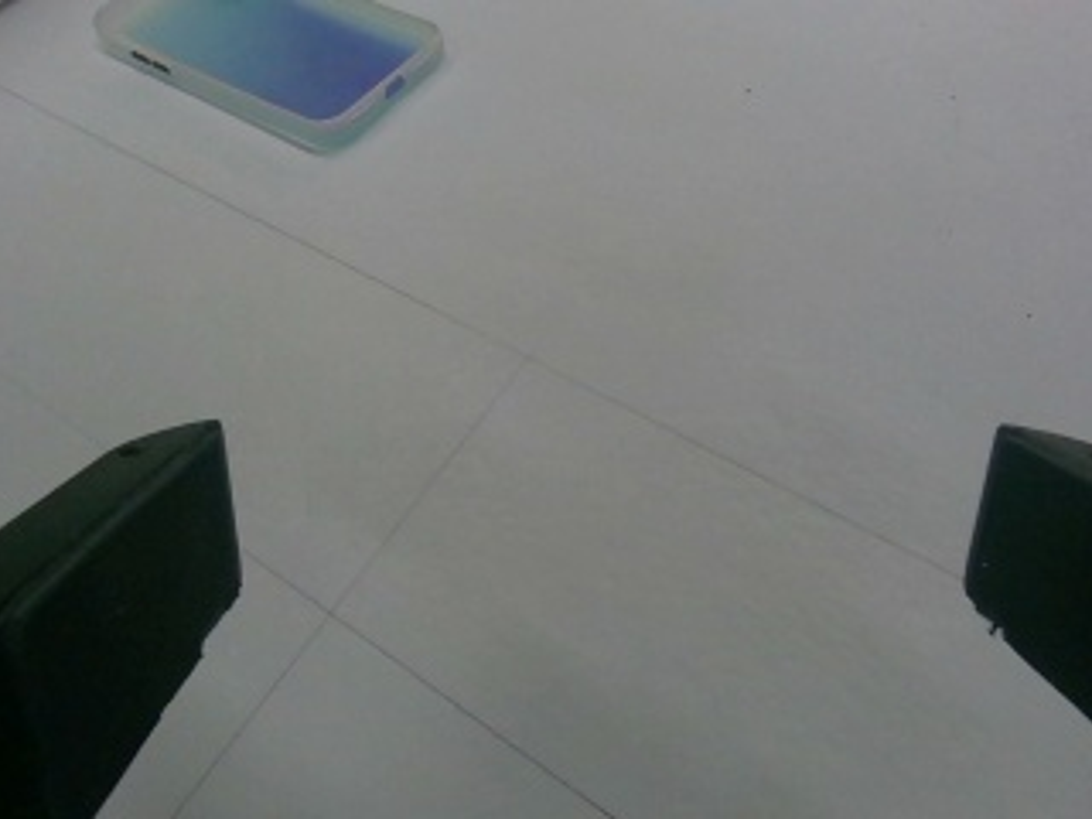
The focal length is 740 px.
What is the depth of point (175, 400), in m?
0.229
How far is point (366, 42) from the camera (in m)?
0.310
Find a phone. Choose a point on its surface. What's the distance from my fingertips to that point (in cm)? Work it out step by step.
Where the fingertips would meet: at (589, 452), depth ≈ 11.2 cm
Phone: at (271, 52), depth ≈ 30.8 cm
Ahead = object depth − fingertip depth = 30.8 − 11.2 = 19.6 cm
Right of the fingertips ≈ -11.7 cm
Down from the fingertips ≈ -15.5 cm
Straight-line distance = √(ahead² + right² + down²) = √(19.6² + (-11.7)² + (-15.5)²) = 27.6 cm
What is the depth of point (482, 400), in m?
0.221
